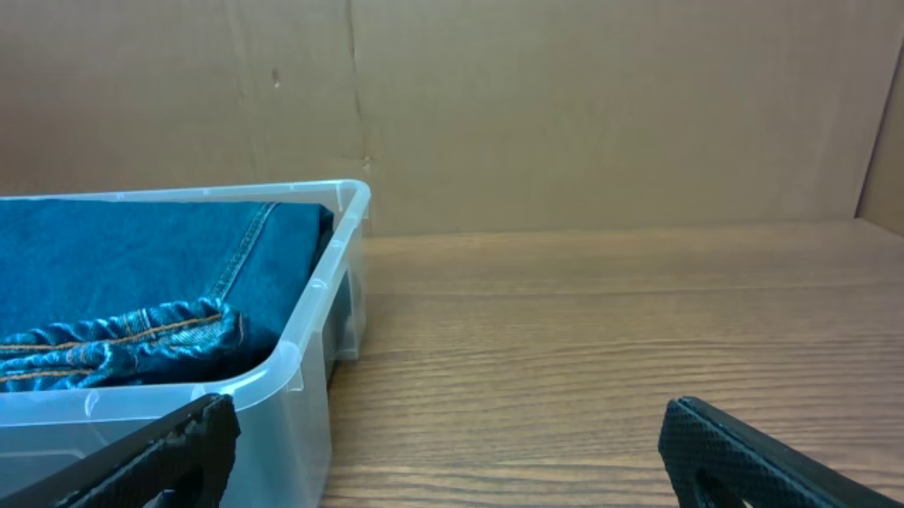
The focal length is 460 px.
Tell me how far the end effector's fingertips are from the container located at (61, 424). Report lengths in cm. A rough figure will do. Roughly 17 cm.
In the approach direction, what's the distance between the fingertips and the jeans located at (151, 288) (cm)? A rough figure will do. Roughly 18 cm.
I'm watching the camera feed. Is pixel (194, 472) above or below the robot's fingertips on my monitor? Below.
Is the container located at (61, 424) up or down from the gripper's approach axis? Down.
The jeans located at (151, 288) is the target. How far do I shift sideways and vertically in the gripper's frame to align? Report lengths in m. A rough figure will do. Left 0.19 m, down 0.07 m.
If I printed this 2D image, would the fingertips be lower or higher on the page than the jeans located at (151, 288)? Lower.
